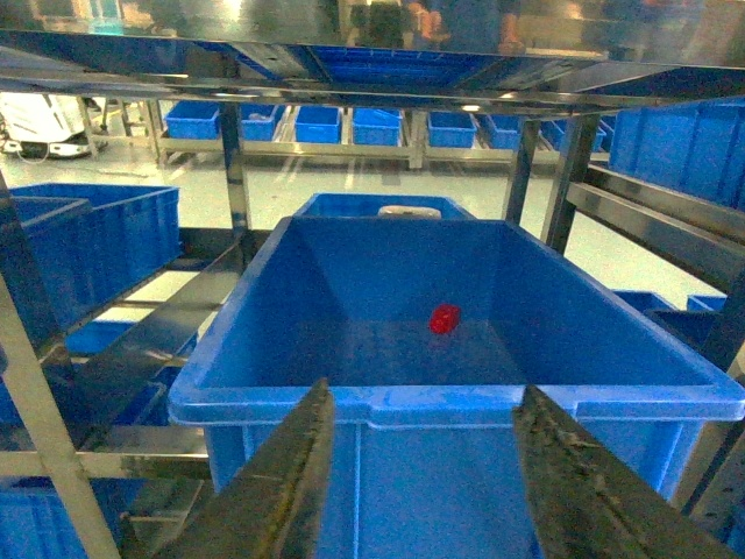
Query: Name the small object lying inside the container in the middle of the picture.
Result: It is a small, rounded red object.
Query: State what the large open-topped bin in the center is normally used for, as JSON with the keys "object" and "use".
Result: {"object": "bin", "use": "holding and carrying items"}
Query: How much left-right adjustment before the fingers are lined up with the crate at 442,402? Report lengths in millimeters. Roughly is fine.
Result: 25 mm to the right
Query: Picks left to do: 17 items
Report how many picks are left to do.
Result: 17 items
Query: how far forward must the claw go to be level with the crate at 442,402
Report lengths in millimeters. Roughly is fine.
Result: about 124 mm
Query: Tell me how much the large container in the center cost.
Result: I can't tell from the photo what the container cost.
